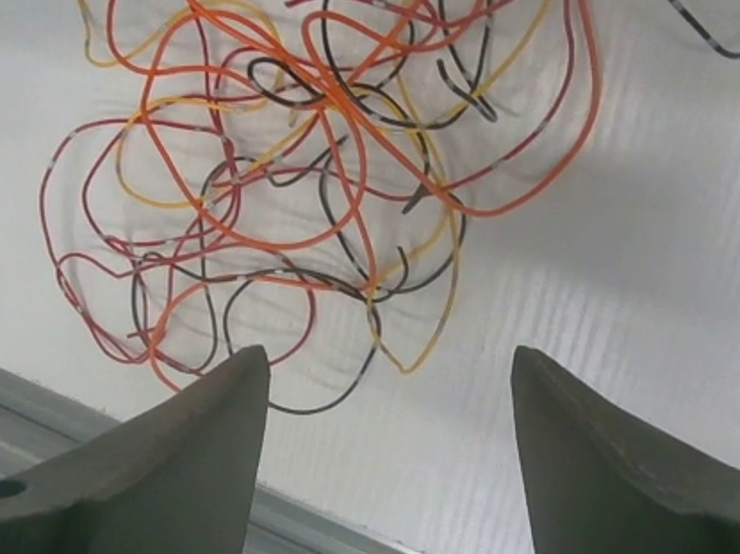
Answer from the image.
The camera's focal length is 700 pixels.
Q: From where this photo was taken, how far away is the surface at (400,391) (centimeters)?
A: ~24.9 cm
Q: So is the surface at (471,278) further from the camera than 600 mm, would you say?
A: No
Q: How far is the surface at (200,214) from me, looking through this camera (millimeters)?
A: ~264 mm
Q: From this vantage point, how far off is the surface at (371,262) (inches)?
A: ~9.5 in
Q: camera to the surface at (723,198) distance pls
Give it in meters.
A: ~0.193 m
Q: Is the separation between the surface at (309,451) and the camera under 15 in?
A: Yes
